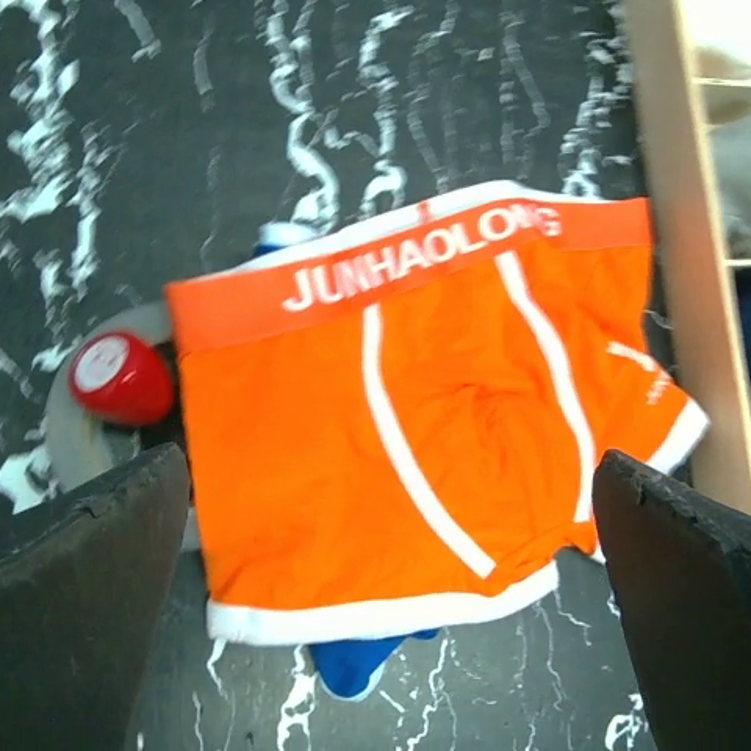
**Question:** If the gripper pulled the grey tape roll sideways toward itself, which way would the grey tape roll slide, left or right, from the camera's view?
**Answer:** right

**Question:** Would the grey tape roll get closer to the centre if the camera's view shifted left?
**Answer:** yes

